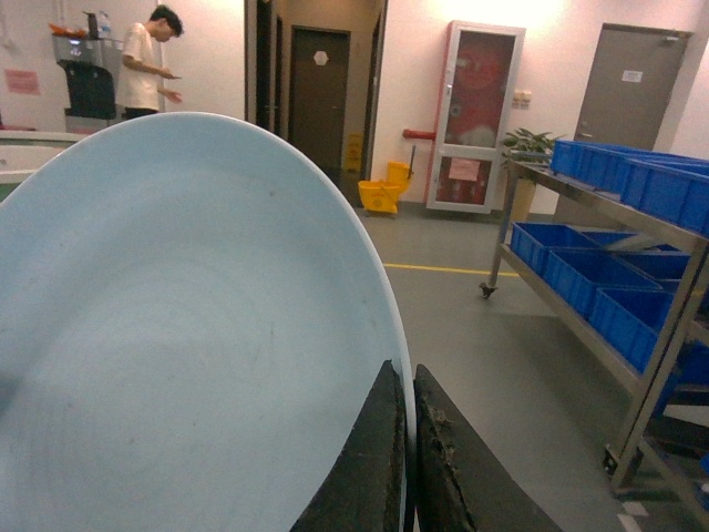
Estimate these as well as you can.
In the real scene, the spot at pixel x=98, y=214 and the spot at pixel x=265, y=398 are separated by 3.6 inches, point to point.
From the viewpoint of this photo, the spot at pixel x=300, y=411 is 4.6 inches away.
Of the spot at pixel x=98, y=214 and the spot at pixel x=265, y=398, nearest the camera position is the spot at pixel x=265, y=398.
